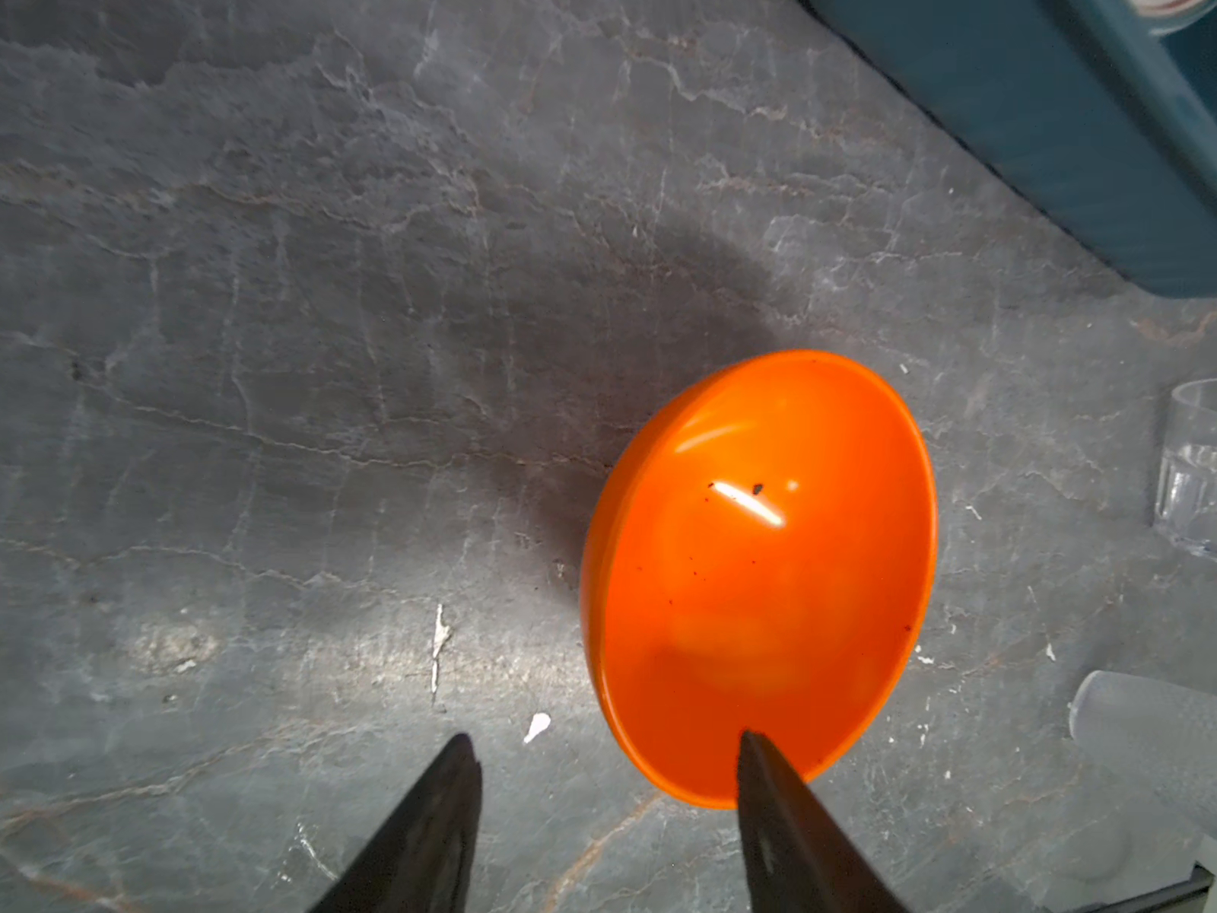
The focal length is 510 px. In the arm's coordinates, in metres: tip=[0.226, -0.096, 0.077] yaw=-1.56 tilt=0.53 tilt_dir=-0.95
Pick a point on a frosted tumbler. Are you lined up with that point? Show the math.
Frosted tumbler: at (1212, 752)
Going straight down, the gripper lands at: (503, 602)
Offset right in the picture ≈ 0.368 m
Offset up in the picture ≈ -0.125 m
Picture right, in the arm's axes = (cos(yaw), sin(yaw)) = (cos(-1.56), sin(-1.56)) = (0.011, -1.000)
Picture up, in the arm's axes = (-sin(yaw), cos(yaw)) = (1.000, 0.011)
Move = offset right * picture right + offset up * picture up = 0.368 * (0.011, -1.000) + (-0.125) * (1.000, 0.011) = (-0.121, -0.369) m
Target = tip + move = (0.226, -0.096) + (-0.121, -0.369) = (0.105, -0.465) m
Distance to move = sqrt((-0.121)^2 + (-0.369)^2) = 0.388 m
Lined up (within 0.02 m)? 0.388 >= 0.02, so no
